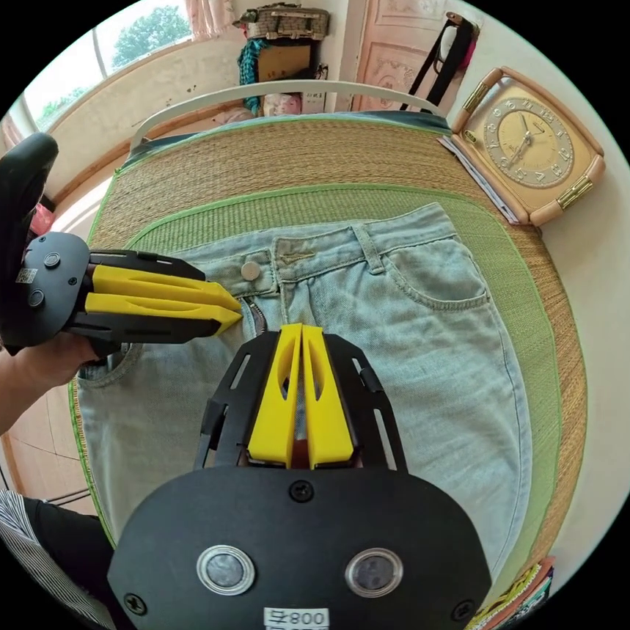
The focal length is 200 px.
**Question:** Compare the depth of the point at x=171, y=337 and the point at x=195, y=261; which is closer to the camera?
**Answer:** That's the point at x=171, y=337.

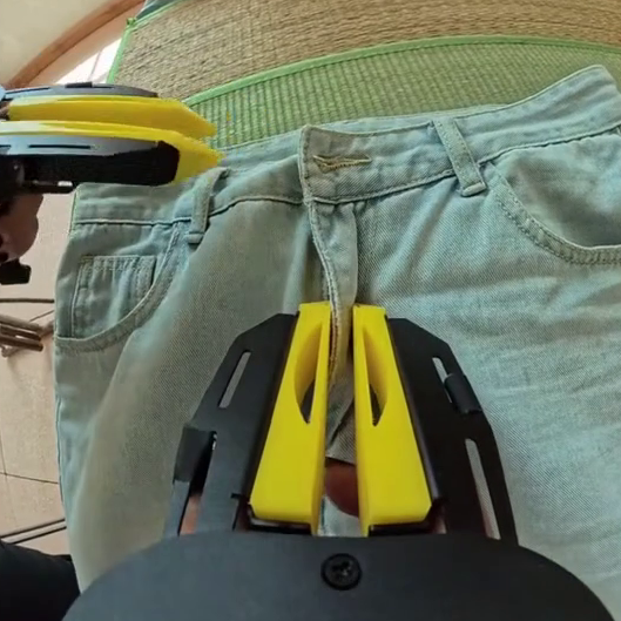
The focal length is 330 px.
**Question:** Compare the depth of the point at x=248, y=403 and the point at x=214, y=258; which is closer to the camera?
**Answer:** That's the point at x=248, y=403.

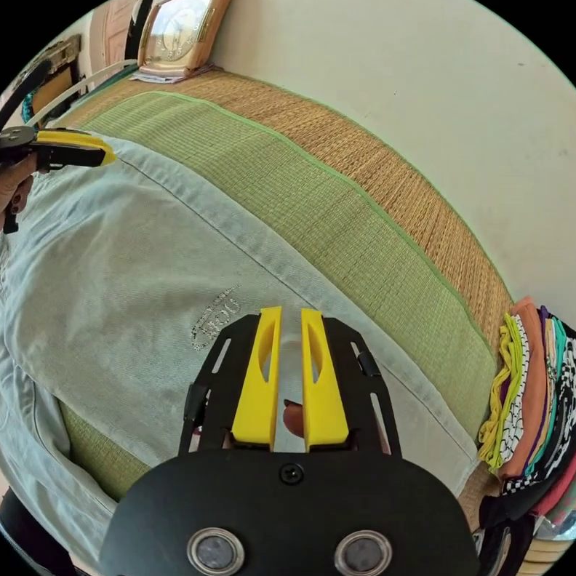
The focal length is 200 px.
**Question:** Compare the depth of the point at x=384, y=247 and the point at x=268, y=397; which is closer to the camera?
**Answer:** That's the point at x=268, y=397.

